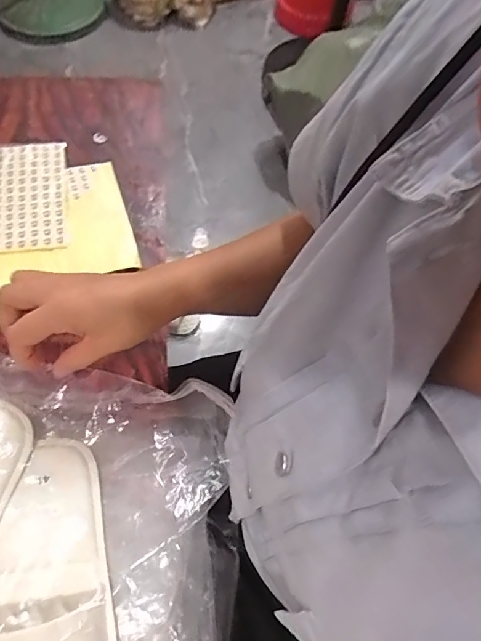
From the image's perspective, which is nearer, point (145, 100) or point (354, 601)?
point (354, 601)

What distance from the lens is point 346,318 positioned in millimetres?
247

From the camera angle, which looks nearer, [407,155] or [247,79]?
[407,155]

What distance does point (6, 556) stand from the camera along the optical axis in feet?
1.025

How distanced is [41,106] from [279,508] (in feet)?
2.010

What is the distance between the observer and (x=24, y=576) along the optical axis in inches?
11.96

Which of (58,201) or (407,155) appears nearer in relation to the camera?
(407,155)

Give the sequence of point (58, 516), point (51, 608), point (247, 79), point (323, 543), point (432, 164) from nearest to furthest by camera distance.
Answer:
point (432, 164) → point (323, 543) → point (51, 608) → point (58, 516) → point (247, 79)

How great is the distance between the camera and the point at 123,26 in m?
1.983

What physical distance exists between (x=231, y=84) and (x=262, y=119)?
0.246 meters

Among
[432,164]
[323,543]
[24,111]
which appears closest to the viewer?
[432,164]

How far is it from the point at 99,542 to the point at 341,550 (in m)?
0.210

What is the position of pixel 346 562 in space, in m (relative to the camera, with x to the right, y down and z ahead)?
(0.052, 0.119, 0.215)

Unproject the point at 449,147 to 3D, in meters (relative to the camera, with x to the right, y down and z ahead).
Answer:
(0.079, -0.064, 0.206)

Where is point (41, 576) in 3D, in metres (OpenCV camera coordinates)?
(-0.151, 0.195, 0.306)

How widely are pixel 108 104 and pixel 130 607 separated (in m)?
0.617

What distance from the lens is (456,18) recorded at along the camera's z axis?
0.233m

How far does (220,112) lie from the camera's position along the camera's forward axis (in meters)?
1.865

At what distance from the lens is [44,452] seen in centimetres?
36.5

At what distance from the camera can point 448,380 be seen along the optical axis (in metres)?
0.196

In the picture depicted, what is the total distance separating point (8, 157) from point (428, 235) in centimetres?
56.5

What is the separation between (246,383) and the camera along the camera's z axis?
0.317 m

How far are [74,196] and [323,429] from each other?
44.4cm
